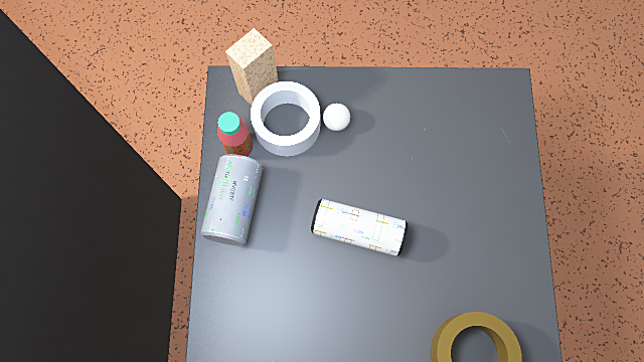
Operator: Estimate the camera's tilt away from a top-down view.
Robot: 17°
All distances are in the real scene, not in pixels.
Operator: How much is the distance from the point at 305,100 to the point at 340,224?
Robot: 0.203 m
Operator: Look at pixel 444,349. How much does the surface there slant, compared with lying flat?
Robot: 0°
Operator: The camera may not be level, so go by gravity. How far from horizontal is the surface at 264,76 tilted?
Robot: 90°
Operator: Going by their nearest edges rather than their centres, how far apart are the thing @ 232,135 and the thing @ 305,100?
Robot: 0.009 m
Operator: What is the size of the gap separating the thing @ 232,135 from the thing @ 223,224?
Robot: 0.012 m
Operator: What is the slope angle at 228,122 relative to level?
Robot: 0°
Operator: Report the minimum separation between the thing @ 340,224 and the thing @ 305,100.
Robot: 0.088 m
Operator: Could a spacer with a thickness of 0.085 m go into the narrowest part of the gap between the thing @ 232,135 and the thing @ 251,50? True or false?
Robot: false
